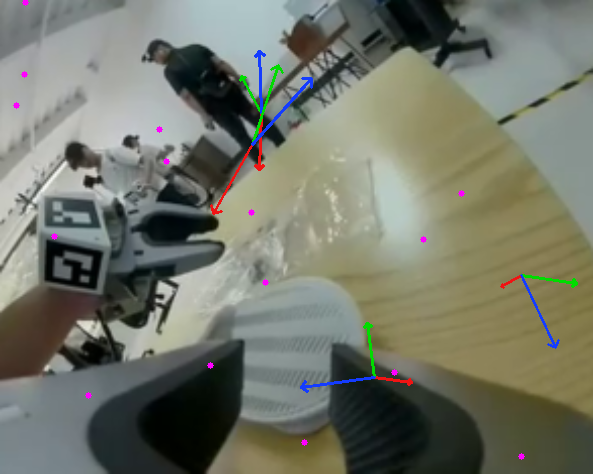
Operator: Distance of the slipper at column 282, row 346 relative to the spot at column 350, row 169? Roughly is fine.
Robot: 22 centimetres
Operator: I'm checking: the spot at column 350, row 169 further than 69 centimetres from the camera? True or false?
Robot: False
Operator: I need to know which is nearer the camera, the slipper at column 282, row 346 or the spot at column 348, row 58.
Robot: The slipper at column 282, row 346
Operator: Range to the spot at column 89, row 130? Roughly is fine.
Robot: 414 centimetres
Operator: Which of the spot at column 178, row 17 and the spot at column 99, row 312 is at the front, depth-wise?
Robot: The spot at column 99, row 312
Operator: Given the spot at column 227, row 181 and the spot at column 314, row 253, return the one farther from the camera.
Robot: The spot at column 227, row 181
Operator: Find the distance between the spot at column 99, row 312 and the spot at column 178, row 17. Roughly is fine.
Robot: 403 centimetres
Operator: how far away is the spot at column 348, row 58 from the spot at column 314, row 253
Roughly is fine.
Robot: 347 centimetres
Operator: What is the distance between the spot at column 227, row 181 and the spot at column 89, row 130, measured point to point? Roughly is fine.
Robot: 326 centimetres
